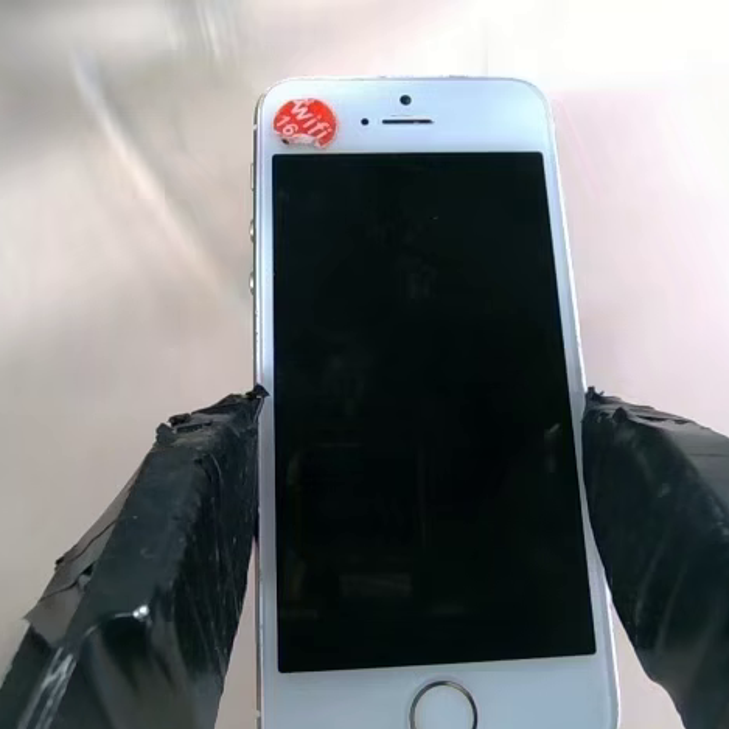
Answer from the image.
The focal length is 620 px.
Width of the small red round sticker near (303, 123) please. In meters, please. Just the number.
0.012

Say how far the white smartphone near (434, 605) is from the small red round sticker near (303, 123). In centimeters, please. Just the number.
8.8

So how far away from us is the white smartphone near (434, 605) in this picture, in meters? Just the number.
0.091

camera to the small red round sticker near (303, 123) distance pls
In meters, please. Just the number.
0.116

